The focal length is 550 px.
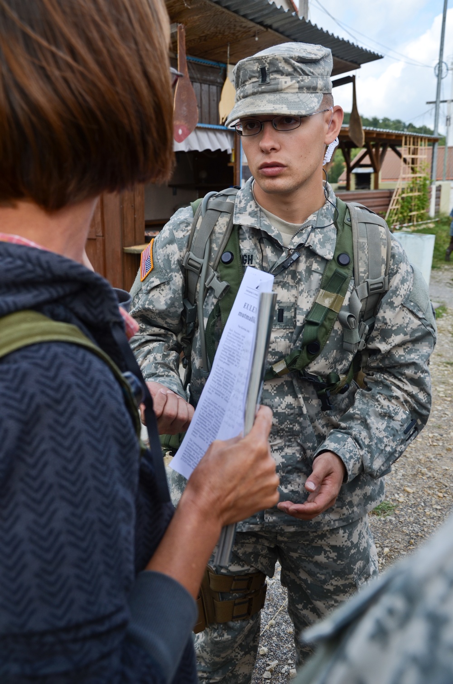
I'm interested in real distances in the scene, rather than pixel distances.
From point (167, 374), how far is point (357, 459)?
0.70 meters

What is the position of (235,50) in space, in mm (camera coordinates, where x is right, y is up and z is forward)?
(93, 3065, 5742)

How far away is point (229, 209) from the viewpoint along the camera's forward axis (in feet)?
6.51

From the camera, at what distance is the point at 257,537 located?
1.93 m

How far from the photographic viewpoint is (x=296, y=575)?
78.5 inches

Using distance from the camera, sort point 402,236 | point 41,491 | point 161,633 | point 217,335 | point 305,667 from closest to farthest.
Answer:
point 305,667
point 41,491
point 161,633
point 217,335
point 402,236

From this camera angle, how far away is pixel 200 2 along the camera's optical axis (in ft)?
14.3

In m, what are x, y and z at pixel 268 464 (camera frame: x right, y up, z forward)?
(0.08, -0.24, 1.06)

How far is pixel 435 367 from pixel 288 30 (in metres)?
4.20

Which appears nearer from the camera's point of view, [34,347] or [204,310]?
[34,347]

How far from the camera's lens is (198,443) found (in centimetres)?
127

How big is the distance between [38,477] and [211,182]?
8987 mm

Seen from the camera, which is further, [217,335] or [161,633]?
[217,335]

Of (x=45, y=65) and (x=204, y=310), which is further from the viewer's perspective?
(x=204, y=310)

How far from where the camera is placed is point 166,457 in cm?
426

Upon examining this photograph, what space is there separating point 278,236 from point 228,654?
5.05 ft

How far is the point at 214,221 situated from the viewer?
1958 mm

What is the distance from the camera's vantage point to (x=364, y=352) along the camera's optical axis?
199cm

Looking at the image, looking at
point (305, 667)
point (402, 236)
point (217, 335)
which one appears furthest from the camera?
point (402, 236)

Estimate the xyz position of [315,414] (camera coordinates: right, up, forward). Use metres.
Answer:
(0.31, -0.25, 1.92)

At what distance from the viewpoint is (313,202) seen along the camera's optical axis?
6.63 ft

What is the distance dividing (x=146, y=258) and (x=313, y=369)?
75 cm

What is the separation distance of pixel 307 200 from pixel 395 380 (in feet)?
2.37
